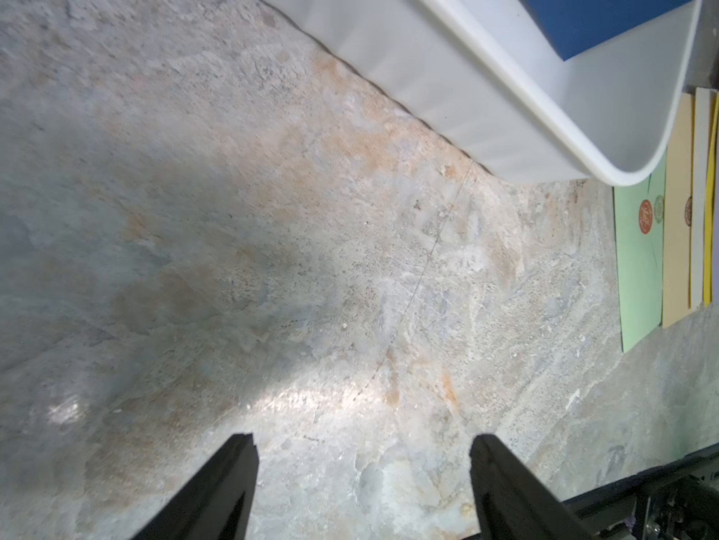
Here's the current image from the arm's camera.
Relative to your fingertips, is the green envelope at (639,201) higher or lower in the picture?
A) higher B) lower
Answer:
A) higher
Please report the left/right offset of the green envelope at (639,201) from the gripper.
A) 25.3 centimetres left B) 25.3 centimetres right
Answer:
B) 25.3 centimetres right
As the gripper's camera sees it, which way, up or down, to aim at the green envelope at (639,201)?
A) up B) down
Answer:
A) up
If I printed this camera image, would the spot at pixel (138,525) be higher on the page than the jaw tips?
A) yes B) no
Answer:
B) no
